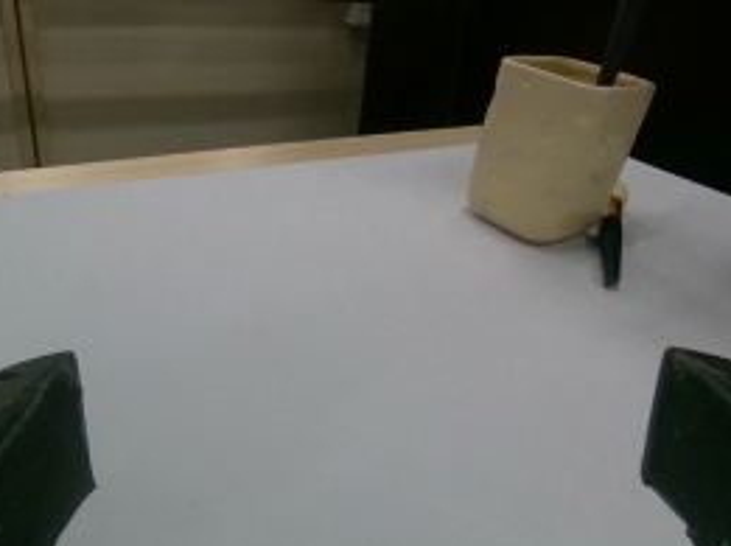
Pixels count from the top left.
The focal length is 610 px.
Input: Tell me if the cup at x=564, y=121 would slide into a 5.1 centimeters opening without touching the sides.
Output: nope
